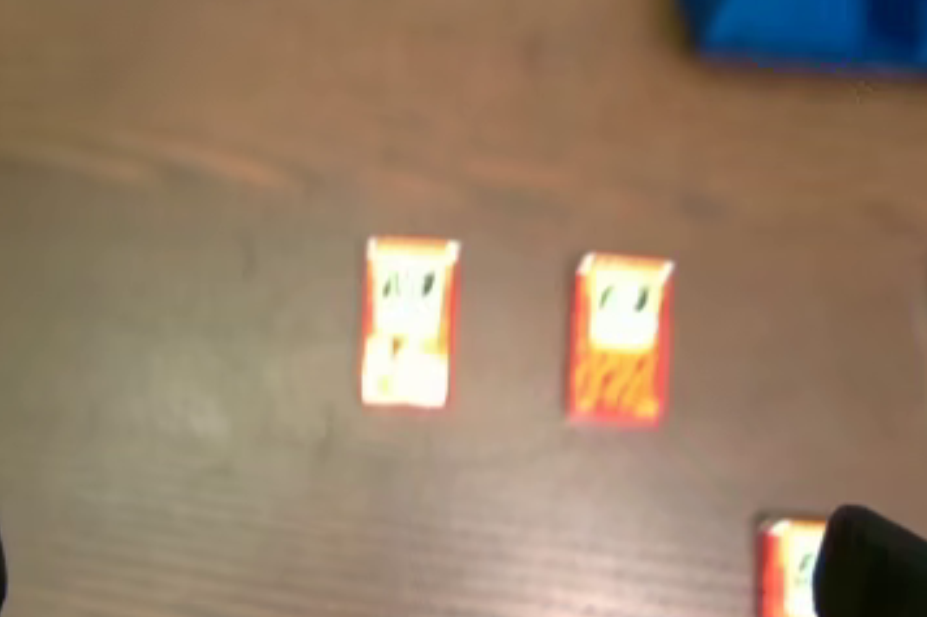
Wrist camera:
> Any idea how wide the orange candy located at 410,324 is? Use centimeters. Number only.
3.5
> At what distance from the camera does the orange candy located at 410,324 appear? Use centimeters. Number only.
34.5
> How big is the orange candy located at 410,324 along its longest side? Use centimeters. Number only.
6.8
